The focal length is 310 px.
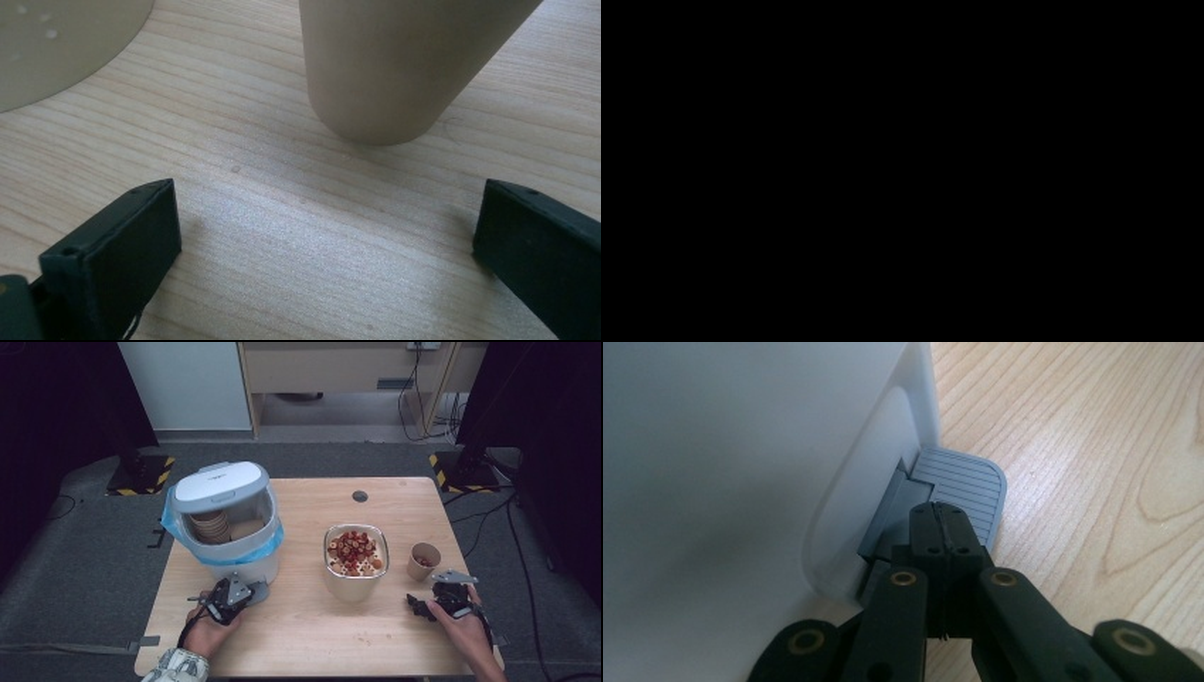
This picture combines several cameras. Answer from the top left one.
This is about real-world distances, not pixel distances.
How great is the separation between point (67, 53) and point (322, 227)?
116 mm

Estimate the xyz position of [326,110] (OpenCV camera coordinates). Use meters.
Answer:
(0.009, -0.020, 0.108)

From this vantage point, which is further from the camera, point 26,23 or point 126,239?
point 26,23

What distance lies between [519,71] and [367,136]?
8.0 cm

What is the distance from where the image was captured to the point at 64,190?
0.351 feet

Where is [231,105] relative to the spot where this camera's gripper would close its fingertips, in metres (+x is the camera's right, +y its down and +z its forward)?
(-0.036, -0.032, 0.010)

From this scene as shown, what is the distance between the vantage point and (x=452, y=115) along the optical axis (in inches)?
4.72

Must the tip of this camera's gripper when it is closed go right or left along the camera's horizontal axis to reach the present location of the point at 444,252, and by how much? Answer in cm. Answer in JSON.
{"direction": "right", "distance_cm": 3.7}

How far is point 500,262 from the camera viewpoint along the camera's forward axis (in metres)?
0.077

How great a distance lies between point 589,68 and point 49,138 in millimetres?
222

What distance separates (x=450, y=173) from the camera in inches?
4.30

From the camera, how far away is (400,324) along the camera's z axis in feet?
0.292

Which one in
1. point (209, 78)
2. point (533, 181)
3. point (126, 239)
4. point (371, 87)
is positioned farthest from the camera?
point (209, 78)

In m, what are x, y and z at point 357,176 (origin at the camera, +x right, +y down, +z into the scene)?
(0.021, 0.002, 0.109)

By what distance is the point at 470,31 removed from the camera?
0.061m

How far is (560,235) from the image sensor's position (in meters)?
0.061

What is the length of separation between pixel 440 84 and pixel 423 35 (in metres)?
0.021

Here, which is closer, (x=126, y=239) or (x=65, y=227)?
(x=126, y=239)

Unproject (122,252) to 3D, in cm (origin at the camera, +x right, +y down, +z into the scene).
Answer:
(-3.5, 1.6, 6.1)

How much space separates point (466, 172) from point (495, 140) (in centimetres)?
1.9

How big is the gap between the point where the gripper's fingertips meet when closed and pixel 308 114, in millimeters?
30

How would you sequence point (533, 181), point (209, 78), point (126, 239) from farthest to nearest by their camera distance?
point (209, 78)
point (533, 181)
point (126, 239)

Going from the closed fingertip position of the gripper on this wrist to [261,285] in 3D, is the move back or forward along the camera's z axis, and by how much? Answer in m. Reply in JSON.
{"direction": "back", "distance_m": 0.019}

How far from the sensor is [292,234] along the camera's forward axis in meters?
0.100

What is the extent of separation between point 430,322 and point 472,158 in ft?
0.195

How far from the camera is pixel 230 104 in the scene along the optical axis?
12.2cm
